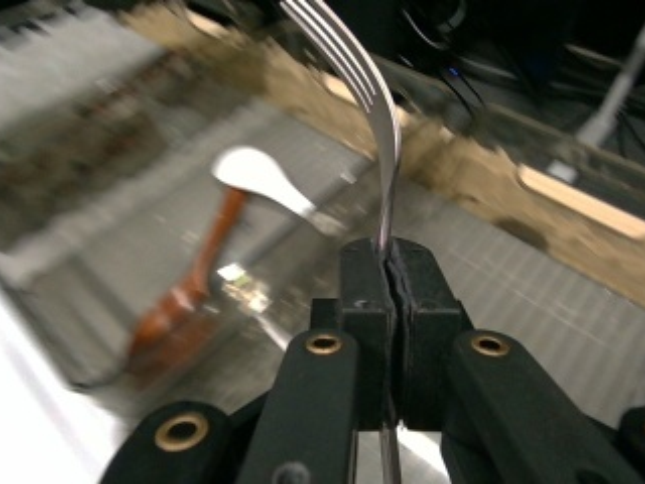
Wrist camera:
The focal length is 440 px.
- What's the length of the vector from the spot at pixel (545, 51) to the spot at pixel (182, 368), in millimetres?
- Around 1577 millimetres
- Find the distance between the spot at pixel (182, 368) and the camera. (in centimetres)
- Around 20.6 centimetres
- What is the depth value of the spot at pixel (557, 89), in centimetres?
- Around 146.2 centimetres
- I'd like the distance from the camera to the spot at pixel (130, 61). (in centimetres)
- Around 45.3 centimetres
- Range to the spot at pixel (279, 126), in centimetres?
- Around 38.1 centimetres
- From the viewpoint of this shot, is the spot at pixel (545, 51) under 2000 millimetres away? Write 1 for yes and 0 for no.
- 1
